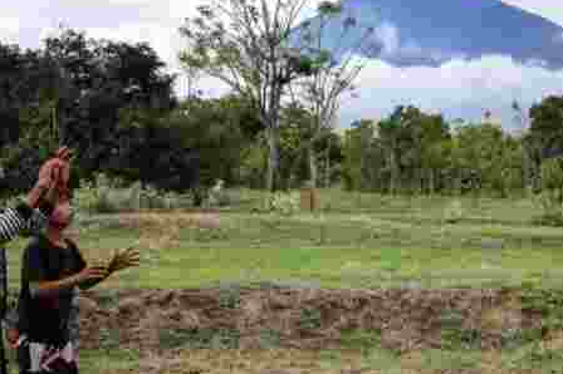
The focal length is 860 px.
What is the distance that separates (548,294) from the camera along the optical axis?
12.7 meters

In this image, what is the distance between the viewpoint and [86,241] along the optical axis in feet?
70.7

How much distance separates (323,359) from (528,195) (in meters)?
41.2

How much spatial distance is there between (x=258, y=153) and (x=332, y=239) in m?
35.3

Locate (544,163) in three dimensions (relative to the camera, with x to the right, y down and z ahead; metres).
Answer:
(12.85, -1.17, 40.64)

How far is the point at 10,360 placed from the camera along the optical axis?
422 inches

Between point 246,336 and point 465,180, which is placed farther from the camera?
point 465,180

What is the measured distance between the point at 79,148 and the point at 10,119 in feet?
16.7

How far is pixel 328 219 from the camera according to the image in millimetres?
26548

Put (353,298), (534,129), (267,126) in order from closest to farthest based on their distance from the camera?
(353,298)
(267,126)
(534,129)

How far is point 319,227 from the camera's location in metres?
23.9

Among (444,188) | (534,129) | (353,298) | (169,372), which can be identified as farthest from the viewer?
(444,188)

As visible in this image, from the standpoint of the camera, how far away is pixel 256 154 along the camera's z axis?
57.7 meters

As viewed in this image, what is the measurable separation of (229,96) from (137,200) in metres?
24.3

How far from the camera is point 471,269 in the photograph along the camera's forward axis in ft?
51.9

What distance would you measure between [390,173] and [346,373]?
161 feet

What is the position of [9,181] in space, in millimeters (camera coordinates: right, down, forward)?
(-11199, -199, 38221)

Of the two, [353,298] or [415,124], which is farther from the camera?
[415,124]

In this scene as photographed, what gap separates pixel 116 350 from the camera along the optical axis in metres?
11.4

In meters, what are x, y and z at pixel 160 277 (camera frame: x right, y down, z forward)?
(-1.93, 1.49, 14.38)

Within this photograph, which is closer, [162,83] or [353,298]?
[353,298]

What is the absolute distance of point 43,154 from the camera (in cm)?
3803

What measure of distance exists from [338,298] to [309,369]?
8.26ft
